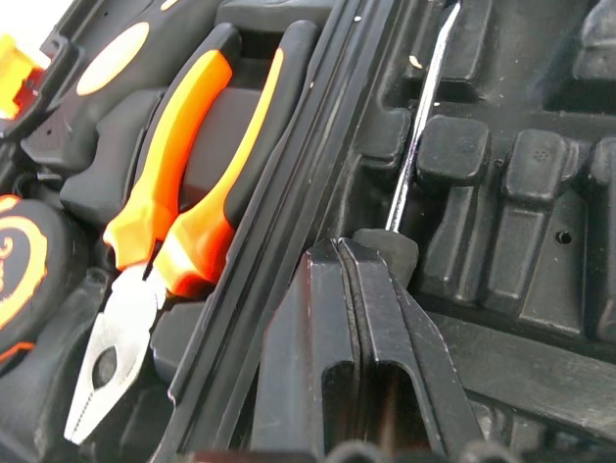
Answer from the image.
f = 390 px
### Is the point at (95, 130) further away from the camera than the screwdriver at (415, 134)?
Yes

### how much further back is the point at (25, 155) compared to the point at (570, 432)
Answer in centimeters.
Approximately 6.0 cm

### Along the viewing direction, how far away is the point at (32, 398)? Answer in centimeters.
Approximately 10.3 cm

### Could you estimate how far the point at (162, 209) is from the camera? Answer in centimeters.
Approximately 11.4 cm

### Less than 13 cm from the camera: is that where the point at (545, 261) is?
Yes

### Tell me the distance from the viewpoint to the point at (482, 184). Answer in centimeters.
Approximately 9.8 cm

